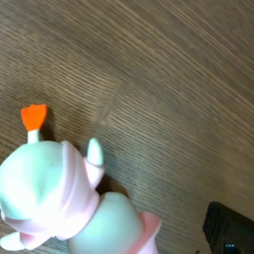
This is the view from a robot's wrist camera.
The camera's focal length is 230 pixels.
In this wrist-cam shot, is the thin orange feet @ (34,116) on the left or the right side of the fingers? left
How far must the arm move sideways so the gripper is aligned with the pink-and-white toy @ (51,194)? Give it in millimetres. 22mm to the left
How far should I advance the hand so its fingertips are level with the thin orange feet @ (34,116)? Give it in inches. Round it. 2in
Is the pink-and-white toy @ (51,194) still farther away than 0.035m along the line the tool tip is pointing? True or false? false
